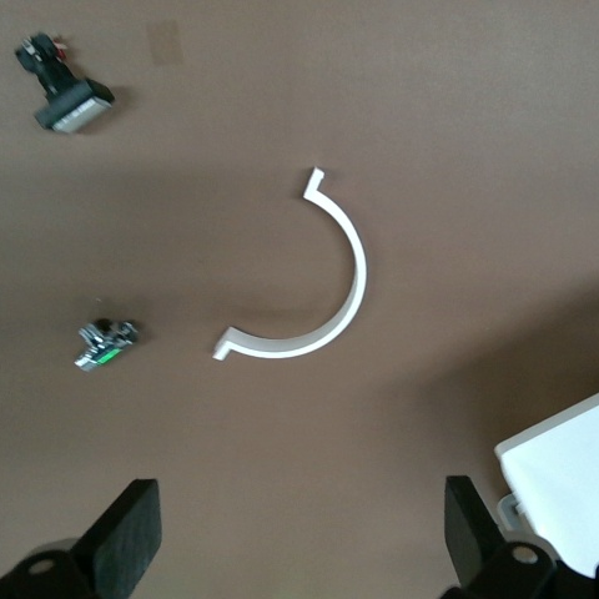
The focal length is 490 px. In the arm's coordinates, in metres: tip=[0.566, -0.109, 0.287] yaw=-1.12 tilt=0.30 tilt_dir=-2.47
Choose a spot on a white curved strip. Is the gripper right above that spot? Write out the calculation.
White curved strip: pixel (238, 342)
Where the gripper would land: (301, 254)
Error right in the image ≈ -0.060 m
Error up in the image ≈ -0.076 m
Image right, in the arm's axes = (cos(yaw), sin(yaw)) = (cos(-1.12), sin(-1.12)) = (0.436, -0.900)
Image up, in the arm's axes = (-sin(yaw), cos(yaw)) = (0.900, 0.436)
Move = error right * image right + error up * image up = -0.060 * (0.436, -0.900) + (-0.076) * (0.900, 0.436) = (-0.095, 0.021) m
Target = tip + move = (0.566, -0.109) + (-0.095, 0.021) = (0.471, -0.088) m
Length of the move = sqrt((-0.095)^2 + 0.021^2) = 0.097 m
Lined up (within 0.02 m)? 0.097 >= 0.02, so no
